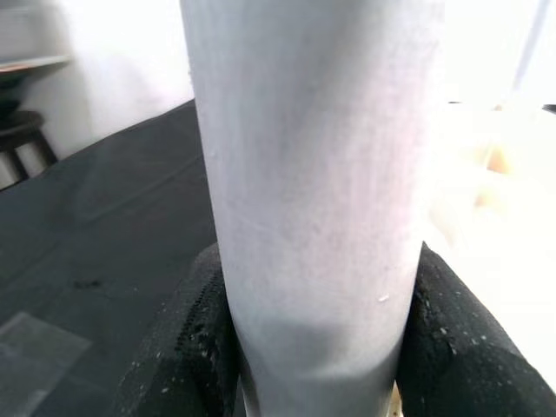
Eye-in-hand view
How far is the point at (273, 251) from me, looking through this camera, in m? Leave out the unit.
0.054
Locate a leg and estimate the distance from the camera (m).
(313, 190), 0.050 meters
